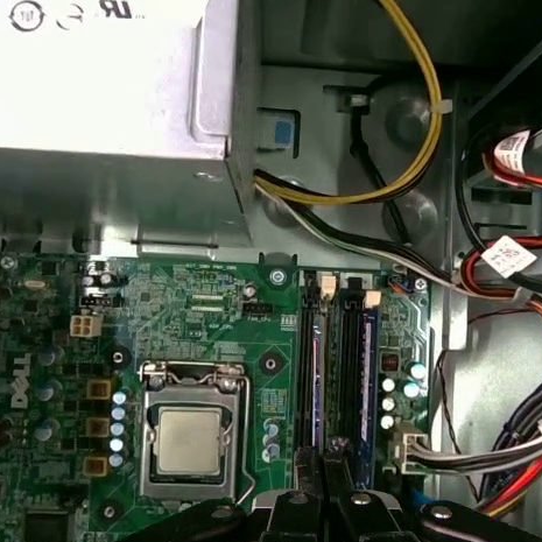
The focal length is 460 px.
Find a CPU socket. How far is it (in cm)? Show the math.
Location: (196, 402)
Edges: (144, 431), (247, 430)
Apparent span = √((247 − 144)² + (431 − 430)²) = 103 px
Physical span ≈ 4.9 cm
Distance from the camera = focal length × physical span ÷ apparent span = 460 × 4.9 ÷ 103 = 21.9 cm
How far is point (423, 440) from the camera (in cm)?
21.1
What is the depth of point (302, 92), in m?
0.25
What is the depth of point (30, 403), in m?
0.22
